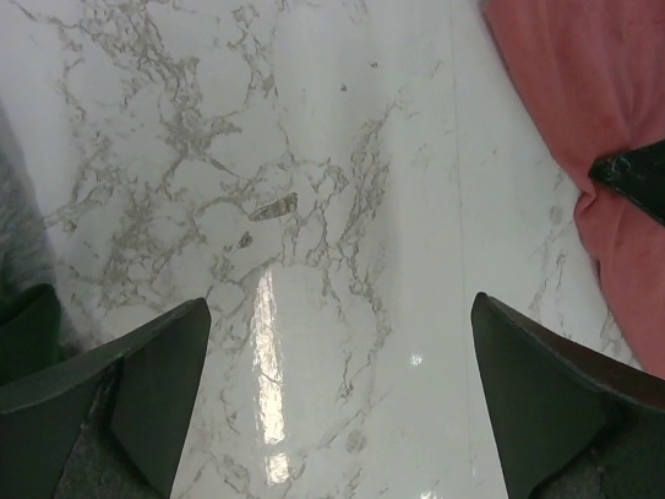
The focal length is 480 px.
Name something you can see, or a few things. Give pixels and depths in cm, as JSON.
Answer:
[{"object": "pinkish-red t-shirt", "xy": [612, 65], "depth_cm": 32.1}]

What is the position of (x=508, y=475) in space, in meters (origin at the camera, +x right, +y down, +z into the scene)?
(0.044, 0.056, 0.118)

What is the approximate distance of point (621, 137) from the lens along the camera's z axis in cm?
30.1

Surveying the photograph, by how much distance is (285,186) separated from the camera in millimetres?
236

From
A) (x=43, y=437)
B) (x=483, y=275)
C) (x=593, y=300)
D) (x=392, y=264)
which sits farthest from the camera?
(x=593, y=300)

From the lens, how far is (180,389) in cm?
12.5

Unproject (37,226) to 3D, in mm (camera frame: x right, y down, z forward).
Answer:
(-116, -9, 190)

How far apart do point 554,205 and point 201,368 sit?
260 millimetres

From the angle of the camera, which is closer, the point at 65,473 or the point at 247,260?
the point at 65,473

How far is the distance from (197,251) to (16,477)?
160 mm

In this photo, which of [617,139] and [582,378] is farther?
[617,139]

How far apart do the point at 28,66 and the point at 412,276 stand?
0.664 feet

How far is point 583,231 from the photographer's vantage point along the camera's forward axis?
0.32 metres

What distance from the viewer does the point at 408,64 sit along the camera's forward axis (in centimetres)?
26.0

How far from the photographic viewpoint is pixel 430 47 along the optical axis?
10.43 inches

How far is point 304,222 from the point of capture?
0.24 metres

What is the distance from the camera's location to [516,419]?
0.11 m

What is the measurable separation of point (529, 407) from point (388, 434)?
0.594ft
